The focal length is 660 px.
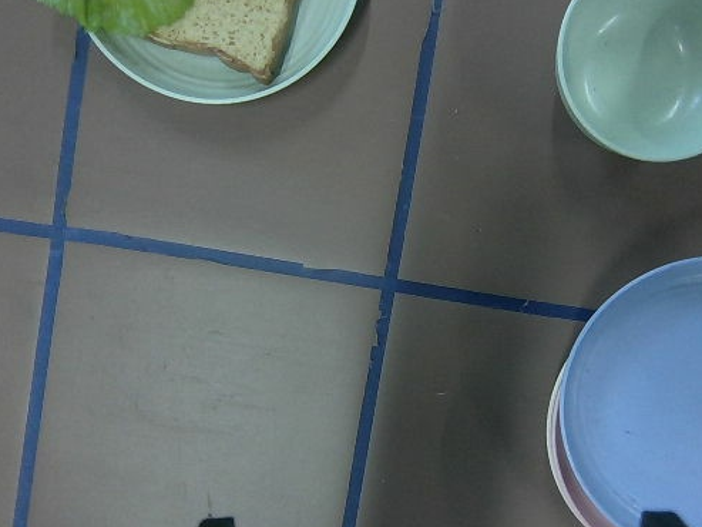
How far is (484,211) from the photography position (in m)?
0.48

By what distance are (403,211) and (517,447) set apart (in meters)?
0.20

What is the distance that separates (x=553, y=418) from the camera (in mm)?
461

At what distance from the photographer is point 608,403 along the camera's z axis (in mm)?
472

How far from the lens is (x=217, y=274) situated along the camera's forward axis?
48.8 centimetres

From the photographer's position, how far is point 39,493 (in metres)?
0.50

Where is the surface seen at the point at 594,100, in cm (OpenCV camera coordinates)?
(17.2, -11.5, 46.5)

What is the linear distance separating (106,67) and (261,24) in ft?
0.39

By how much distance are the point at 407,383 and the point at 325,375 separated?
0.202 ft

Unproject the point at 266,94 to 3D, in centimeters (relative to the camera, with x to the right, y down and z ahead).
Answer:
(-5.7, -11.6, 46.2)

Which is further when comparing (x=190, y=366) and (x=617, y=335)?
(x=190, y=366)

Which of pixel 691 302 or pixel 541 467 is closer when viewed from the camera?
pixel 691 302

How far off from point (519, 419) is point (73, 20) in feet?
1.42

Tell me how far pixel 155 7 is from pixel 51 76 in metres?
0.10

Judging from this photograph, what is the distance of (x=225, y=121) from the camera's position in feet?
1.59

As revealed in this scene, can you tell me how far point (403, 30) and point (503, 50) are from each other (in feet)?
0.24

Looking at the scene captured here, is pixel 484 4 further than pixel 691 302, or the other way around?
pixel 484 4

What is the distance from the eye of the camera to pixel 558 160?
18.89 inches

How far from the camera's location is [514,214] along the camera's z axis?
1.580 feet

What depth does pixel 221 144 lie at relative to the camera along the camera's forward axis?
0.49 m

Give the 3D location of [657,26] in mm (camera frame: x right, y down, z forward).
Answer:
(215, -166, 461)
